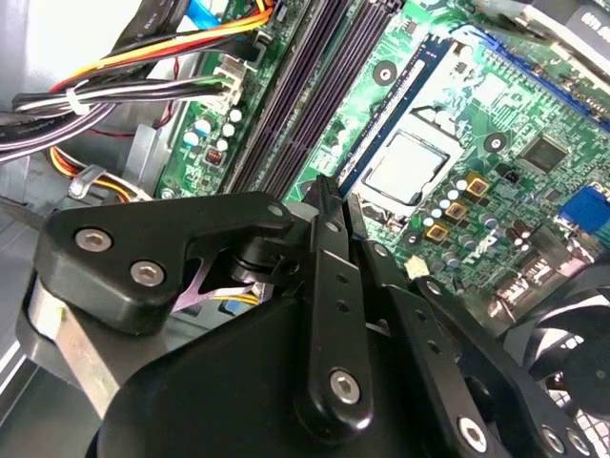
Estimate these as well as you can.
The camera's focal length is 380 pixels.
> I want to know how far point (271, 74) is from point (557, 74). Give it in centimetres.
12.4 cm
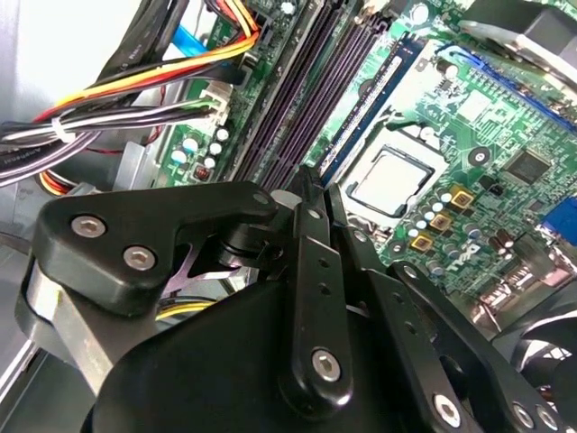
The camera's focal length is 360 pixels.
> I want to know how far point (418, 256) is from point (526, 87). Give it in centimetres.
12.5 cm
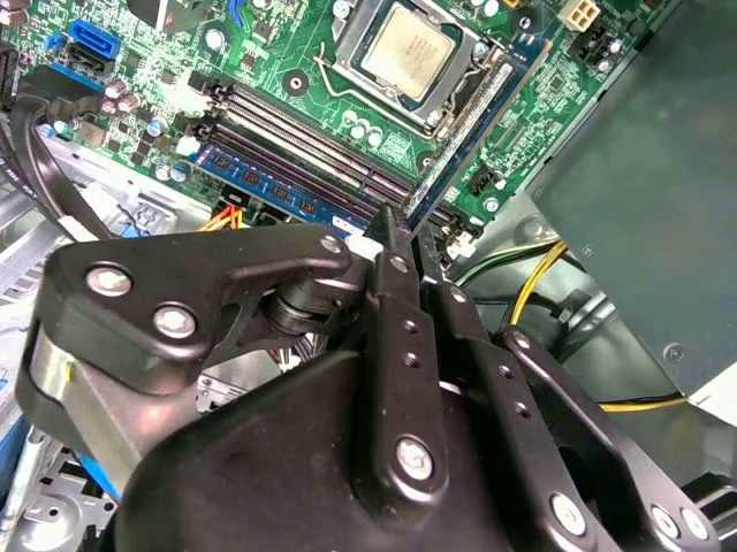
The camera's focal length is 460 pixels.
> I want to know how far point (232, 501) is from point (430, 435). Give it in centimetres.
3.1 cm
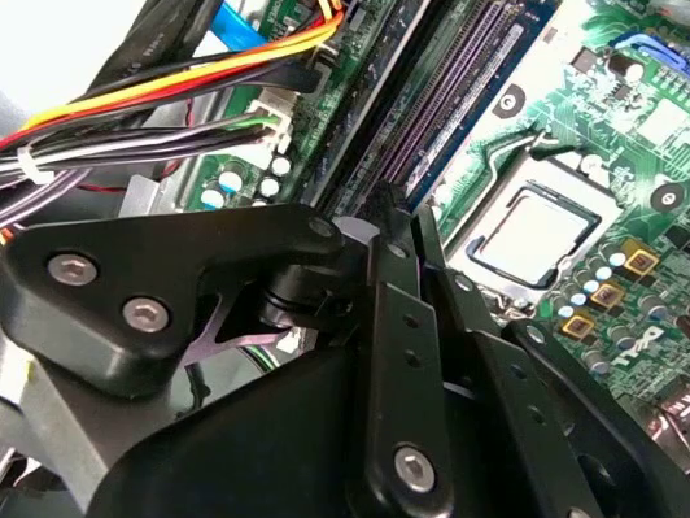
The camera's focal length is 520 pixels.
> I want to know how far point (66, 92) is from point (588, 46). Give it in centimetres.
17.7 cm
